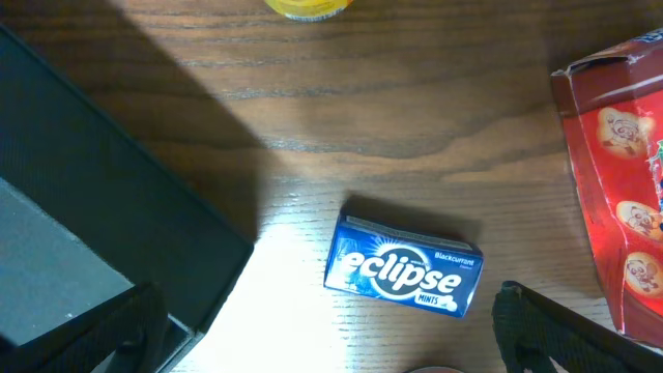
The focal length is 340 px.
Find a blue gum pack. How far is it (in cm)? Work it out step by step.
Pixel: (392, 264)
Edge pixels: (331, 250), (476, 284)
Size in pixels = sqrt((476 - 331)^2 + (284 - 250)^2) = 149 px
Real size: about 7.7 cm
Distance from the camera = focal length * real size / size in pixels = 340 * 7.7 / 149 = 17.6 cm
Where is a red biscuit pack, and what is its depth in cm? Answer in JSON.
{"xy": [608, 86], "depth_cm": 13.6}
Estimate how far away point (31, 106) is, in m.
0.140
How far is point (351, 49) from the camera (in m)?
0.171
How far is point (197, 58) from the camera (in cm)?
17.3
